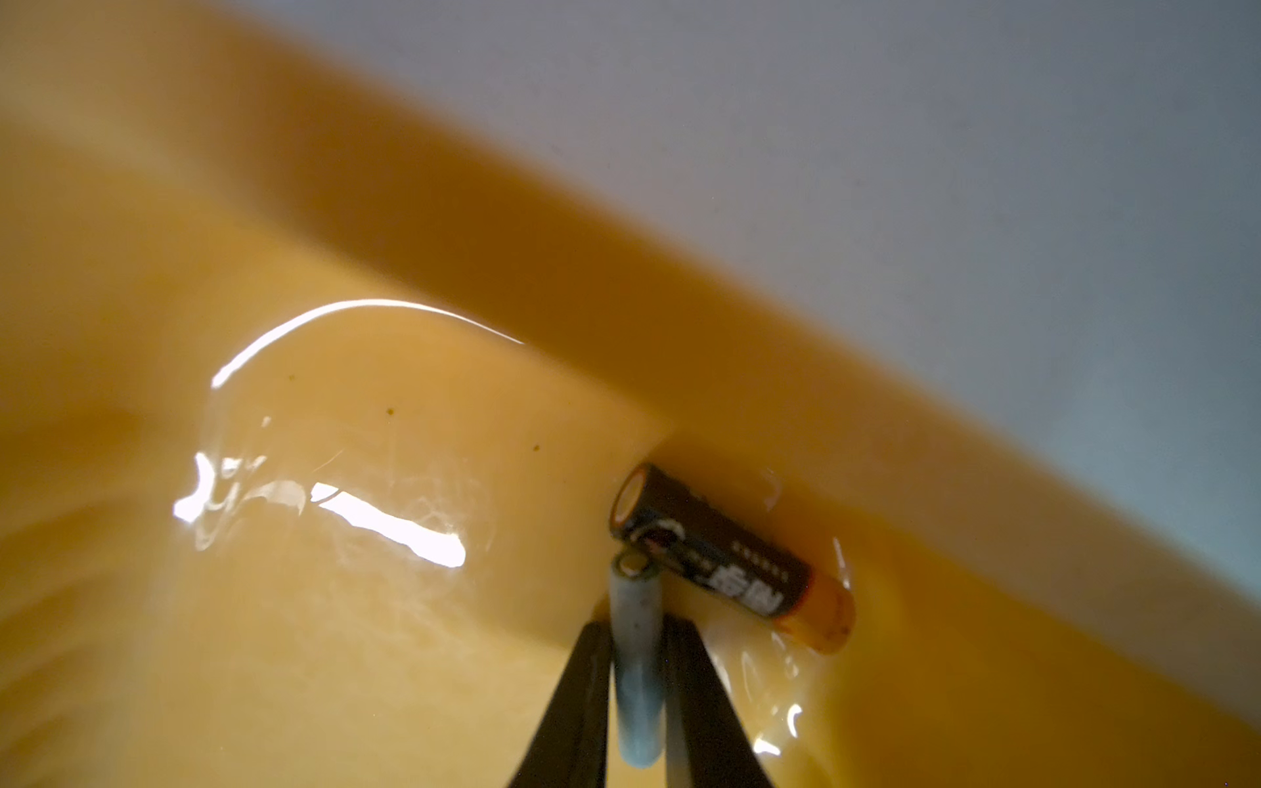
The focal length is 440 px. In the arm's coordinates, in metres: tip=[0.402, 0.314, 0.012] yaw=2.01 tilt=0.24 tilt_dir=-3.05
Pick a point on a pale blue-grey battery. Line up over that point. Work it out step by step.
Pale blue-grey battery: at (638, 655)
Spot straight below the gripper: (632, 643)
Gap right in the image ~ 0.000 m
Gap up in the image ~ 0.005 m (measured in the arm's xy plane; from this camera angle, the point appears below the landing spot)
Image right, in the arm's axes = (cos(yaw), sin(yaw)) = (cos(2.01), sin(2.01)) = (-0.425, 0.905)
Image up, in the arm's axes = (-sin(yaw), cos(yaw)) = (-0.905, -0.425)
Move = gap right * image right + gap up * image up = 0.000 * (-0.425, 0.905) + 0.005 * (-0.905, -0.425) = (-0.005, -0.002) m
Goal = tip + move = (0.402, 0.314) + (-0.005, -0.002) = (0.397, 0.312) m
Distance to move = sqrt((-0.005)**2 + (-0.002)**2) = 0.005 m
Already lined up (within 0.02 m)? 0.005 < 0.02, so yes
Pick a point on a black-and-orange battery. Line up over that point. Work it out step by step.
Black-and-orange battery: at (732, 560)
Spot straight below the gripper: (632, 643)
Gap right in the image ~ 0.017 m
Gap up in the image ~ 0.026 m
Image right, in the arm's axes = (cos(yaw), sin(yaw)) = (cos(2.01), sin(2.01)) = (-0.425, 0.905)
Image up, in the arm's axes = (-sin(yaw), cos(yaw)) = (-0.905, -0.425)
Move = gap right * image right + gap up * image up = 0.017 * (-0.425, 0.905) + 0.026 * (-0.905, -0.425) = (-0.031, 0.004) m
Goal = tip + move = (0.402, 0.314) + (-0.031, 0.004) = (0.371, 0.318) m
Distance to move = sqrt((-0.031)**2 + 0.004**2) = 0.031 m
Already lined up (within 0.02 m)? 0.031 >= 0.02, so no
